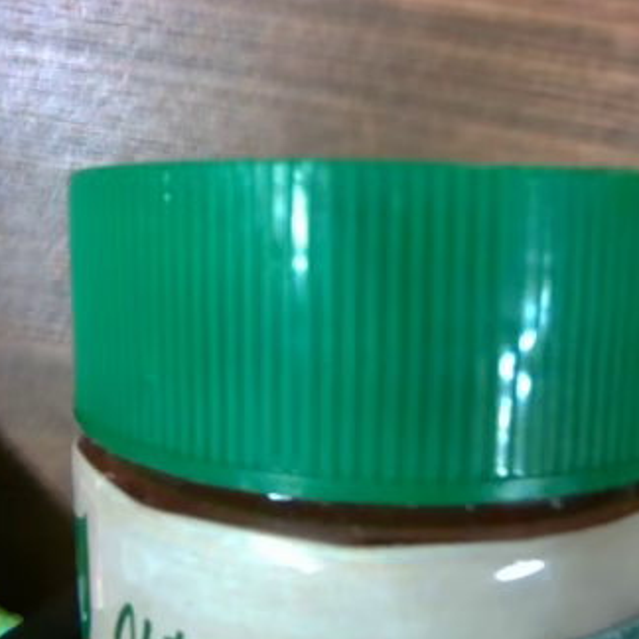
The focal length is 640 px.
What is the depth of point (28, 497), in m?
0.119
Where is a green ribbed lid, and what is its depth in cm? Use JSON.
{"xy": [383, 332], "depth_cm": 4.9}
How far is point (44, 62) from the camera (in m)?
0.105
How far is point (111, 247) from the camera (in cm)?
5.8
